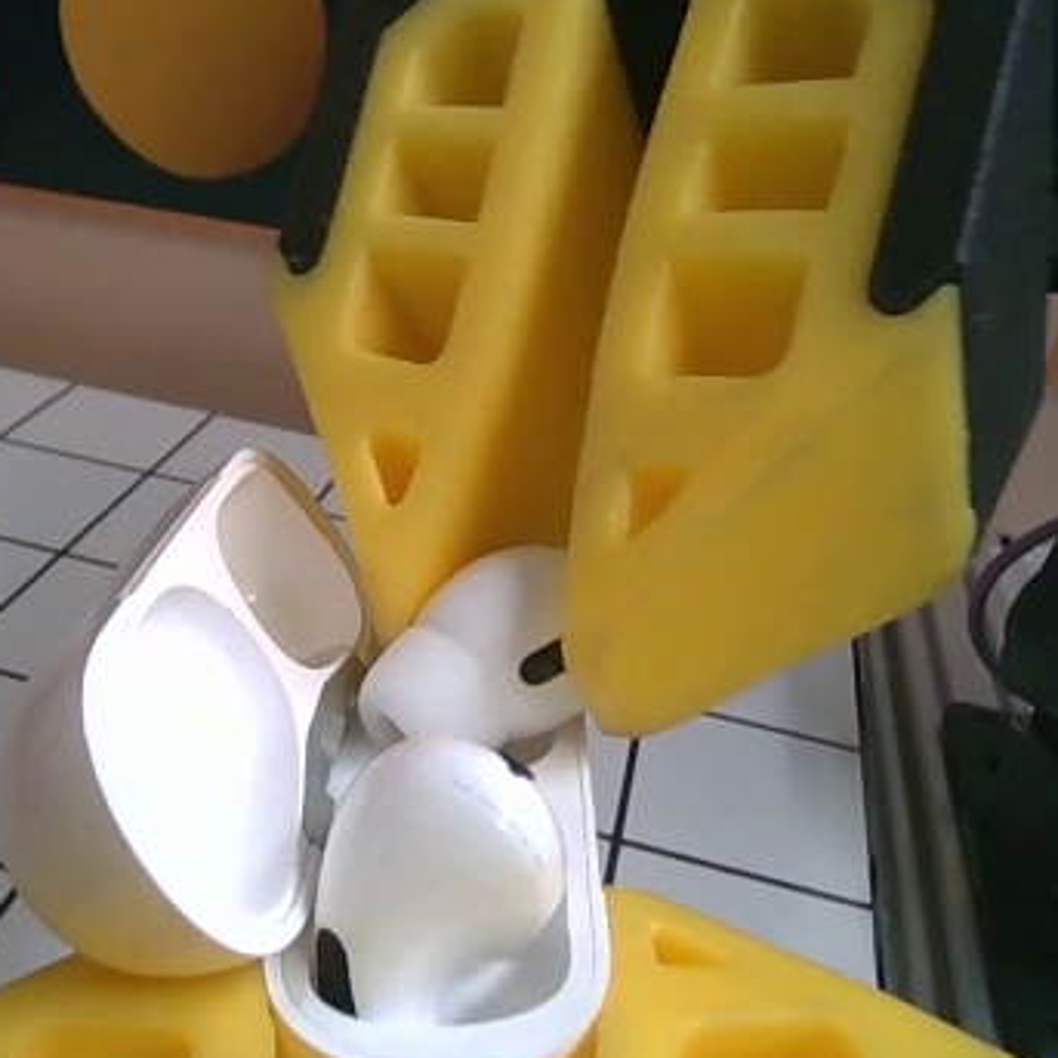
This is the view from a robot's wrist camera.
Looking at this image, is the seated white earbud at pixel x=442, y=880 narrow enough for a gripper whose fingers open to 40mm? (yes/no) Yes.
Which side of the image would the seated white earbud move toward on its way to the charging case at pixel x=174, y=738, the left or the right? Left.
